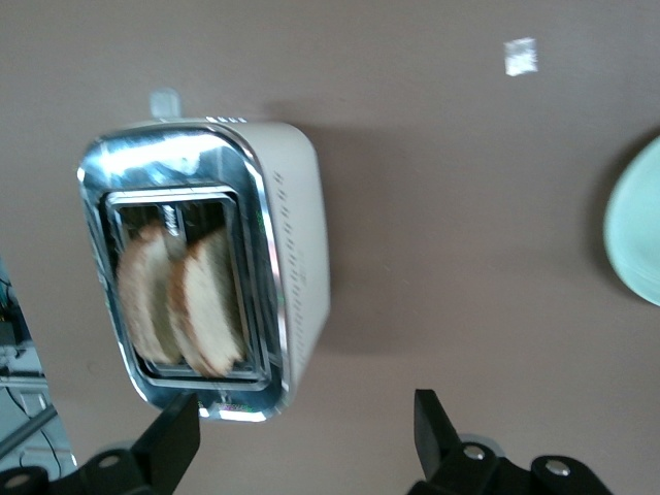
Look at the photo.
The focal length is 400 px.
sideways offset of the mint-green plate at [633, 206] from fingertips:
Right by 31 centimetres.
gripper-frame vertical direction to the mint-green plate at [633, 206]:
Up.
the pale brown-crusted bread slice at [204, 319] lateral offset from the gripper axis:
Left by 8 centimetres.
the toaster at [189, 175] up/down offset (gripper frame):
Up by 10 centimetres.
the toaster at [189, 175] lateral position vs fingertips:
Left by 9 centimetres.
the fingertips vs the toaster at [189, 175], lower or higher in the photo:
Lower.
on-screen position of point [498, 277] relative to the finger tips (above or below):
Above.
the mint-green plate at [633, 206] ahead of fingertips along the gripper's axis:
24 centimetres.
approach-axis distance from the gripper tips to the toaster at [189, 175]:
12 centimetres.
